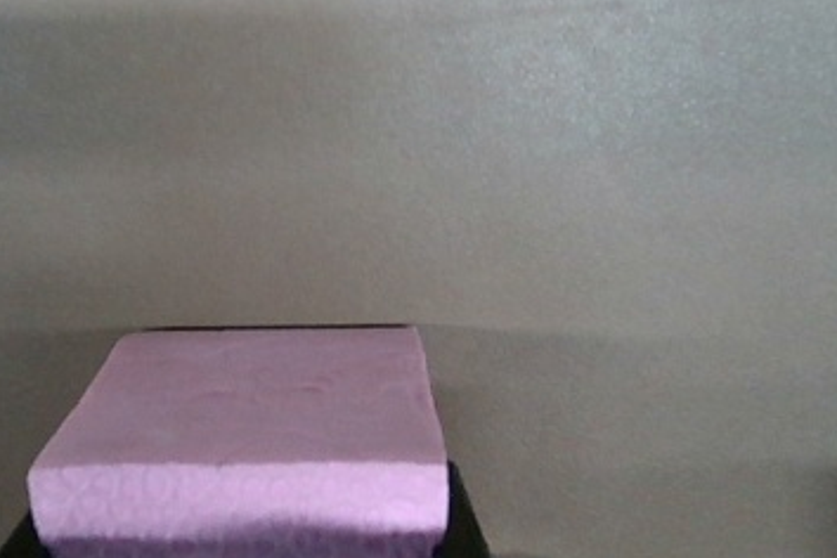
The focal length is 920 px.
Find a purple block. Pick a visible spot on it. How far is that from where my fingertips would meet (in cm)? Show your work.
Where the fingertips would meet: pixel (256, 502), depth ≈ 16.4 cm
Purple block: pixel (242, 490), depth ≈ 12.3 cm
Ahead = object depth − fingertip depth = 12.3 − 16.4 = -4.1 cm
Right of the fingertips ≈ 0.1 cm
Down from the fingertips ≈ -1.6 cm
Straight-line distance = √(ahead² + right² + down²) = √((-4.1)² + 0.1² + (-1.6)²) = 4.4 cm
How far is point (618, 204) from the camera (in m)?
0.186
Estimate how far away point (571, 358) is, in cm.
19.0
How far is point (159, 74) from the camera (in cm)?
18.4
